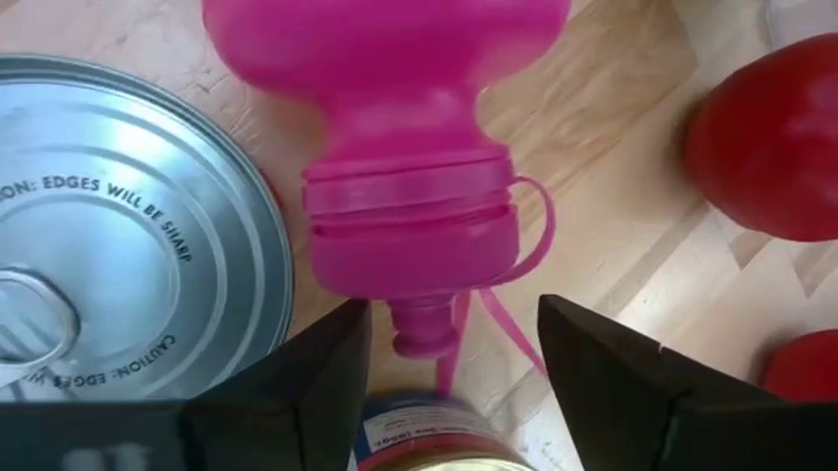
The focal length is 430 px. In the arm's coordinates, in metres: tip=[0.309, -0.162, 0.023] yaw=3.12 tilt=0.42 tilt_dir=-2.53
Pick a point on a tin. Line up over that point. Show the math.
Tin: at (119, 236)
Going straight down, the gripper lands at: (419, 287)
Gap right in the image ≈ -0.075 m
Gap up in the image ≈ 0.022 m
Image right, in the arm's axes = (cos(yaw), sin(yaw)) = (cos(3.12), sin(3.12)) = (-1.000, 0.022)
Image up, in the arm's axes = (-sin(yaw), cos(yaw)) = (-0.022, -1.000)
Move = gap right * image right + gap up * image up = -0.075 * (-1.000, 0.022) + 0.022 * (-0.022, -1.000) = (0.075, -0.024) m
Target = tip + move = (0.309, -0.162) + (0.075, -0.024) = (0.384, -0.186) m
Distance to move = sqrt(0.075^2 + (-0.024)^2) = 0.079 m
Lined up to begin with (within 0.02 m)? 0.079 >= 0.02, so no
